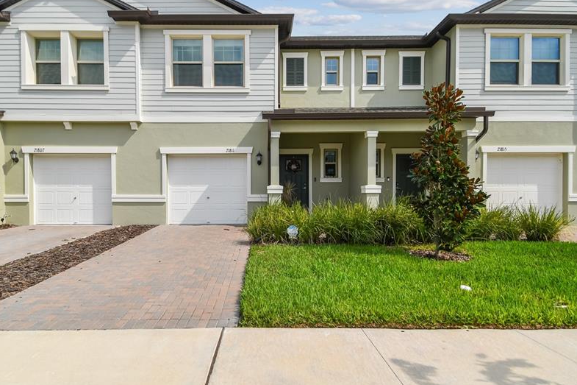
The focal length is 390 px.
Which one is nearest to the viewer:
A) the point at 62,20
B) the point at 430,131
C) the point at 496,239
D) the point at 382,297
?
the point at 382,297

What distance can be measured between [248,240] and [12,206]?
27.6ft

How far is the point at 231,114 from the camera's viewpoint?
42.4 ft

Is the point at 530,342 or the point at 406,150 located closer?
the point at 530,342

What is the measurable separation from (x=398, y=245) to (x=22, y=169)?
11.9 meters

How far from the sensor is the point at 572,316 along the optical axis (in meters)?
4.71

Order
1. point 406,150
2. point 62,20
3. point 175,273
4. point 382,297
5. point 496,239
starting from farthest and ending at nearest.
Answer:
point 406,150 > point 62,20 > point 496,239 > point 175,273 > point 382,297

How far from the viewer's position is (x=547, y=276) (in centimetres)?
635

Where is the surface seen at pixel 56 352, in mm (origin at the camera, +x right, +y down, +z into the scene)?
(-2219, 1528, 3627)

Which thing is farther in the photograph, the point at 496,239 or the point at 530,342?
the point at 496,239

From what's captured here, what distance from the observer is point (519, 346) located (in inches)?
157

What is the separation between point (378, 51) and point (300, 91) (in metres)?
3.31

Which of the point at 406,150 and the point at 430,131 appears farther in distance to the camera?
the point at 406,150

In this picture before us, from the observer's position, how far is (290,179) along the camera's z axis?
1576 cm

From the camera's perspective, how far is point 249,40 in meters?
12.8

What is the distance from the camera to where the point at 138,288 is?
5731mm

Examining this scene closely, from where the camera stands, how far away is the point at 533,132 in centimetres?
1369

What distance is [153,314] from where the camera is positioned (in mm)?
4689

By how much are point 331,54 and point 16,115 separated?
36.8ft

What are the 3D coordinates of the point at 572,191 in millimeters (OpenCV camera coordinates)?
(9480, -45, 13668)

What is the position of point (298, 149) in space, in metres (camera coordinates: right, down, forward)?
(0.35, -1.69, 15.64)

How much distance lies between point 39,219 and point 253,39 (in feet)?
30.5

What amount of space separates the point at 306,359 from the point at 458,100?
760cm
